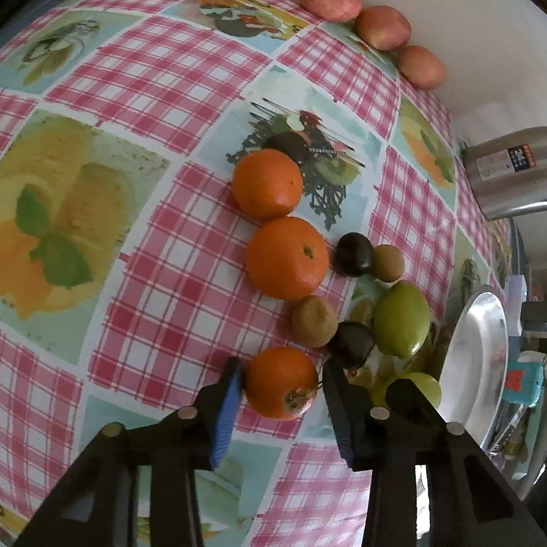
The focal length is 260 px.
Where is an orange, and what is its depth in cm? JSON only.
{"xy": [280, 382], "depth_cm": 10.7}
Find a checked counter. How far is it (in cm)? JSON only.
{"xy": [150, 261], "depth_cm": 11.0}
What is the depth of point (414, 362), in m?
0.192
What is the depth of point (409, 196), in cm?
19.4
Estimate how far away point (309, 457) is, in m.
0.145
